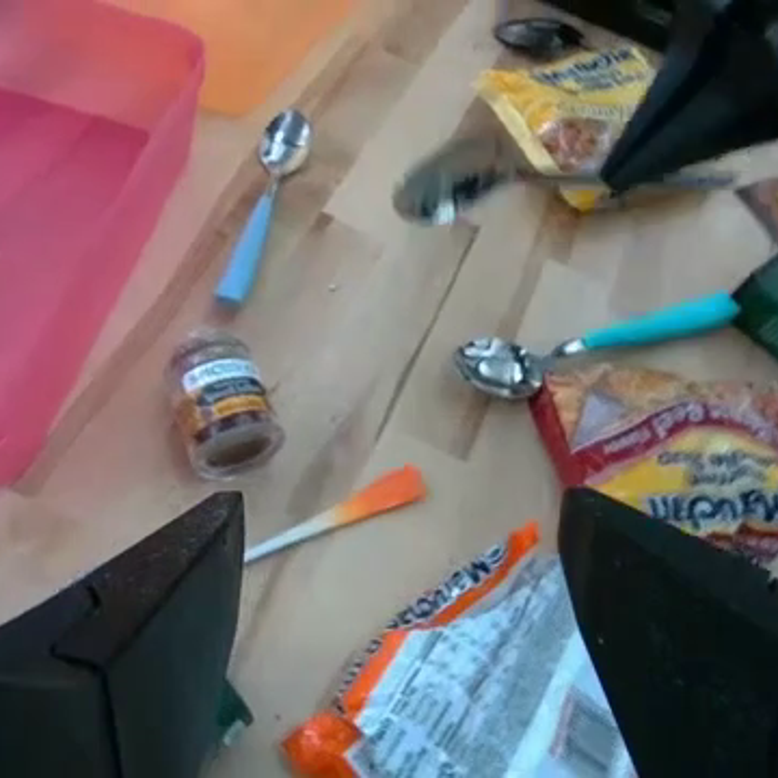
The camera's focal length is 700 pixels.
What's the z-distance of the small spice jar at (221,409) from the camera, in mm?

287mm

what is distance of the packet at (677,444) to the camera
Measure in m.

0.317m

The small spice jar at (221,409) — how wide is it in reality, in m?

0.039m

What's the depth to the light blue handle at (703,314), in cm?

40.3cm

